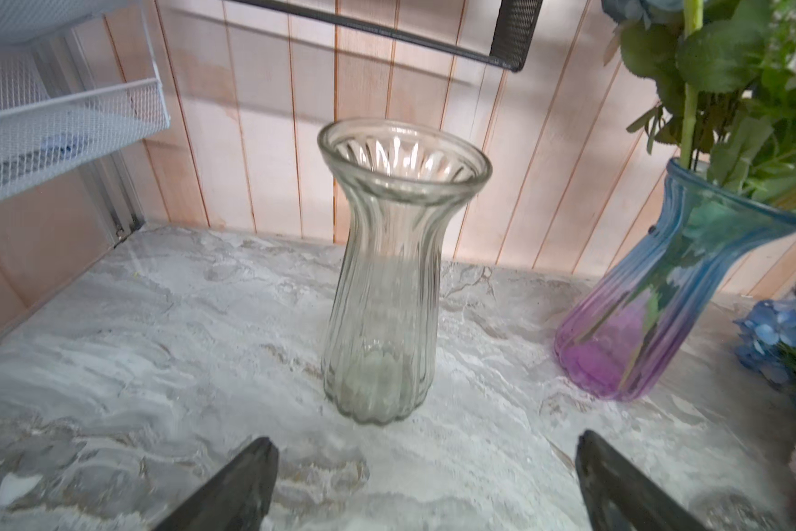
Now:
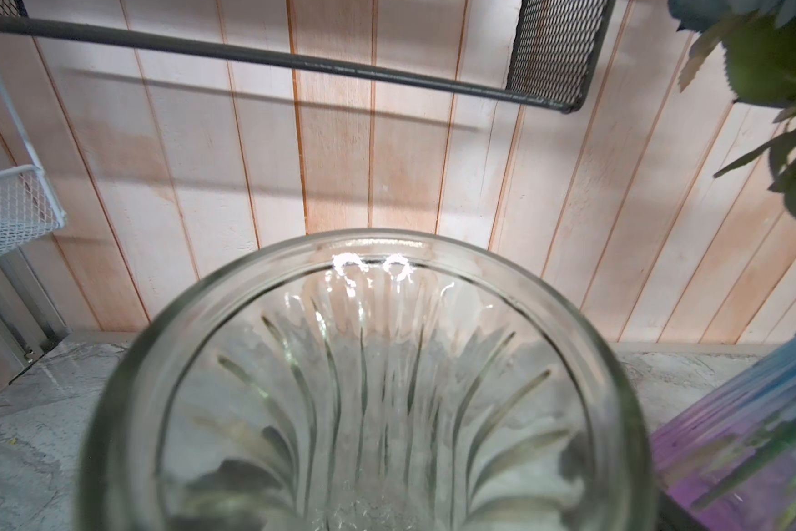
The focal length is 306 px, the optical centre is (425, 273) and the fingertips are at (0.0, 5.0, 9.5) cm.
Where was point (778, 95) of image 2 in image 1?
[652, 72]
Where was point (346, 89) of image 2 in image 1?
[374, 44]
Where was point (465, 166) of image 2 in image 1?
[459, 113]
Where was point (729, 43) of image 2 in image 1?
[623, 36]
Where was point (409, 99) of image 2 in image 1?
[420, 57]
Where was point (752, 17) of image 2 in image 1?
[635, 21]
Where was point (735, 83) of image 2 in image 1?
[627, 63]
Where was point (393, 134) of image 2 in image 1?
[406, 82]
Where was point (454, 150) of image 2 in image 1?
[452, 99]
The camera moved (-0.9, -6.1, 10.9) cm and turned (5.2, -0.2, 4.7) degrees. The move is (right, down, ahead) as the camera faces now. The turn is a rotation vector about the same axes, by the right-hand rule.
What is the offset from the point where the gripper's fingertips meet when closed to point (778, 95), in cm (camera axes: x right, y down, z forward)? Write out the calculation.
Same point in image 1: (652, 72)
Lens distortion: small
Corrected for the turn = (652, 72) rotated by (-5.2, 0.2, -4.7) degrees = (626, 93)
Parallax in x = 626 - 778 = -152 px
Pixels from centre = 626 - 425 = 201 px
Depth = (focal length · move right - pixels from centre · move ahead) / parallax = (306 · (-0.9) - 201 · 10.9) / (-152) = (-275.4 - 2190.9) / (-152) = -2466.3 / (-152) = 16.2 cm
Right of the camera ≈ 18.7 cm
Down from the camera ≈ -8.8 cm
From the fingertips = (right, down, depth) - fingertips = (18.7, -8.8, 16.2) - (0.0, 5.0, 9.5) = (18.7, -13.8, 6.7) cm
Between the fingers? no
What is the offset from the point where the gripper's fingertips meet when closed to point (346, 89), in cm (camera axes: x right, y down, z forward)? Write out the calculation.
Same point in image 1: (374, 44)
Lens distortion: small
Corrected for the turn = (374, 44) rotated by (-5.2, 0.2, -4.7) degrees = (362, 89)
Parallax in x = 362 - 346 = 16 px
Pixels from centre = 362 - 425 = -63 px
Depth = (focal length · move right - pixels from centre · move ahead) / parallax = (306 · (-0.9) - (-63) · 10.9) / 16 = (-275.4 - (-686.7)) / 16 = 411.3 / 16 = 25.7 cm
Right of the camera ≈ -6.7 cm
Down from the camera ≈ -14.4 cm
From the fingertips = (right, down, depth) - fingertips = (-6.7, -14.4, 25.7) - (0.0, 5.0, 9.5) = (-6.7, -19.4, 16.2) cm
Between the fingers? no
